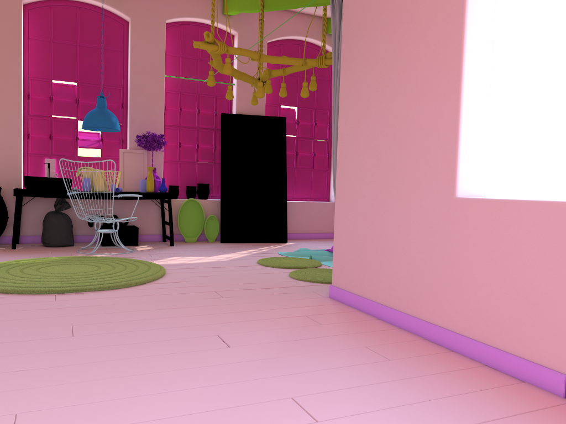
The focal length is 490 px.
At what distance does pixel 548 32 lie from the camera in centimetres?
330

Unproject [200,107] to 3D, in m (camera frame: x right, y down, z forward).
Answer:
(-1.42, -1.89, 8.45)

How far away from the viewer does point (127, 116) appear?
7893 millimetres

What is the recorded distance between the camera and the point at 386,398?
2239 millimetres

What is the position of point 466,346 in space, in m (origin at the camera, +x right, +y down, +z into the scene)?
(1.07, 0.75, 2.85)

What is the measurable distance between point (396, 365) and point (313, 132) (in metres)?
7.13

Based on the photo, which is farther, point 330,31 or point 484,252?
point 330,31

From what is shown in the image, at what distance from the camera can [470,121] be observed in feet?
9.73

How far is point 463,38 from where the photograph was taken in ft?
9.55

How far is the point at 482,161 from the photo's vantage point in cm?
303

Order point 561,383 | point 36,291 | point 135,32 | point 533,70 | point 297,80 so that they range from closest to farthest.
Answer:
point 561,383 < point 533,70 < point 36,291 < point 135,32 < point 297,80

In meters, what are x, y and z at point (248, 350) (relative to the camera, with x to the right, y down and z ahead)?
(-0.20, 0.77, 2.84)

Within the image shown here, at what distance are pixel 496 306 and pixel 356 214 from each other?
1.48 meters

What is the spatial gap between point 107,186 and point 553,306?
20.9 feet

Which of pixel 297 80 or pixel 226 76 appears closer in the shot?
pixel 226 76

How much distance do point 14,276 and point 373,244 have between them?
3.32 m

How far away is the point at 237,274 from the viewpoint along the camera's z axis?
209 inches

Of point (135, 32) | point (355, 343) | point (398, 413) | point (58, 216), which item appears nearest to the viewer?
point (398, 413)

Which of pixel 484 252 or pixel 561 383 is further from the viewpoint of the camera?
pixel 484 252

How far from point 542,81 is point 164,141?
5.63 metres

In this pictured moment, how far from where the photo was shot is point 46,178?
671 centimetres

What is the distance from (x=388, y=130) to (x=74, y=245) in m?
5.42

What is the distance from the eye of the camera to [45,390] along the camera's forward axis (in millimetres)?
2205
